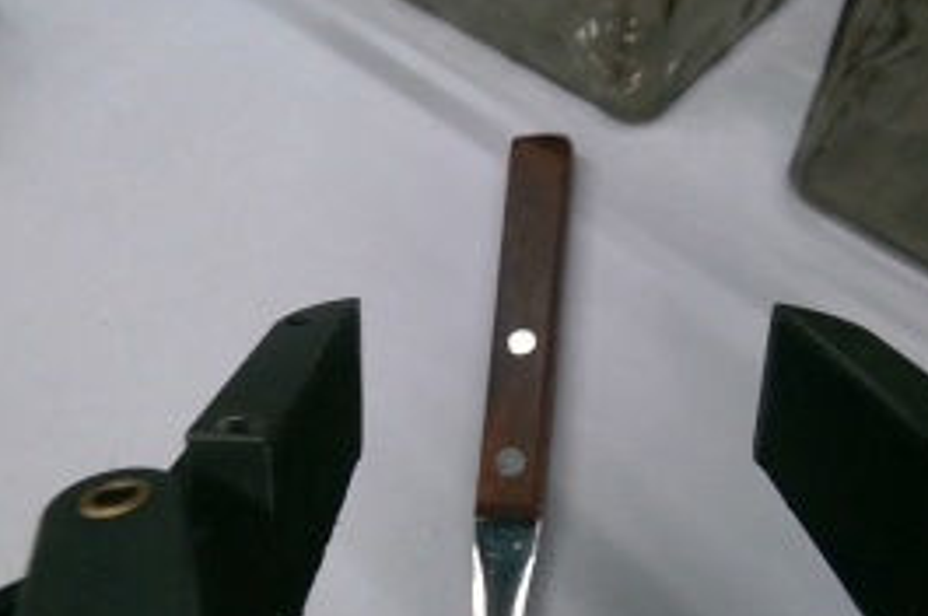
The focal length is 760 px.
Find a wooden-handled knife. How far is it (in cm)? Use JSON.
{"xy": [534, 215], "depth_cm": 18.1}
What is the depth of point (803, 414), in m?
0.09
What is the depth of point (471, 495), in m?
0.16
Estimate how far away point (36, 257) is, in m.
0.21
